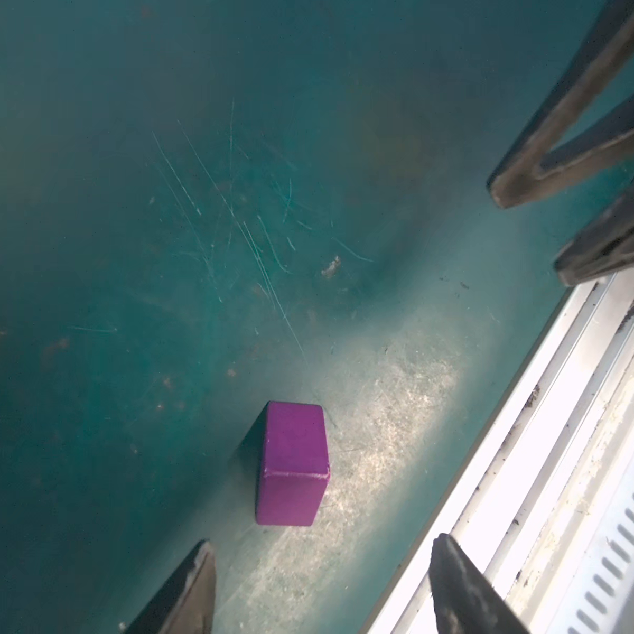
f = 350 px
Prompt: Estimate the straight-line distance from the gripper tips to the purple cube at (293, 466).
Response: Approximately 59 millimetres.

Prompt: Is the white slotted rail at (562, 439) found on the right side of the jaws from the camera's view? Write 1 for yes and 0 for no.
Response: 1

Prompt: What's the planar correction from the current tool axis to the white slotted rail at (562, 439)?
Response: The in-plane displacement from the gripper axis to the white slotted rail at (562, 439) amounts to 150 millimetres to the right and 57 millimetres down.

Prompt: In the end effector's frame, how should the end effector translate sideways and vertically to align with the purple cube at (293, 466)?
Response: The alignment correction needed for the purple cube at (293, 466) in the gripper's frame is 11 millimetres to the left and 24 millimetres down.

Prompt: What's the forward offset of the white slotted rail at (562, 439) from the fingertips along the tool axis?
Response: The white slotted rail at (562, 439) is 108 millimetres ahead.

